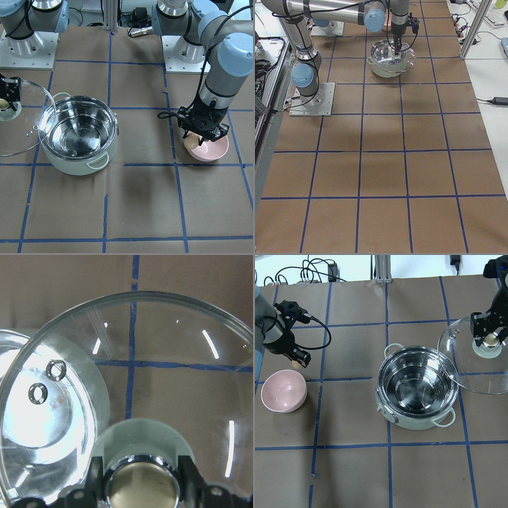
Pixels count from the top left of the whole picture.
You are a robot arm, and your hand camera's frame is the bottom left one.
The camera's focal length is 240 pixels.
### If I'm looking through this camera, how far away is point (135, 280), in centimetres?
38.4 centimetres

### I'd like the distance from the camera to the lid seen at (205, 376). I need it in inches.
15.9 inches

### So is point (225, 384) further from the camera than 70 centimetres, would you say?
No

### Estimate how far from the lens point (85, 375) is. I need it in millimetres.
283 millimetres

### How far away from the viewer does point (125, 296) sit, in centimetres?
18.6 centimetres

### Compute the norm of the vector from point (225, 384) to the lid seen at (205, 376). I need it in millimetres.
37 millimetres

